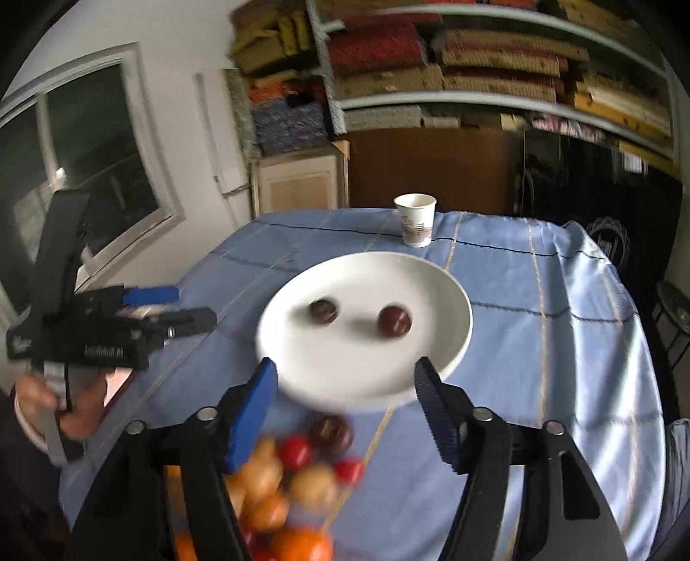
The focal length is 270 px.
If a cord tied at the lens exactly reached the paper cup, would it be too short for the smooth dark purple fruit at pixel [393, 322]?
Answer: No.
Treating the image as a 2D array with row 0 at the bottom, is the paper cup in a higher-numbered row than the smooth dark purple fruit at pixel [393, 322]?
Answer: Yes.
